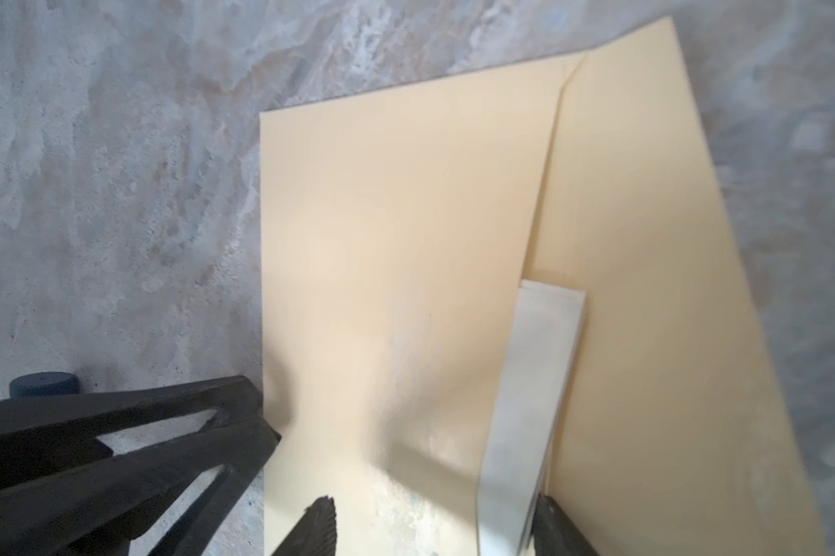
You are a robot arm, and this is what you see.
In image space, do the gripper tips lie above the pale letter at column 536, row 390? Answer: no
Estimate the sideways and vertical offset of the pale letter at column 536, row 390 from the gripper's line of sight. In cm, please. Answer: right 3, up 3
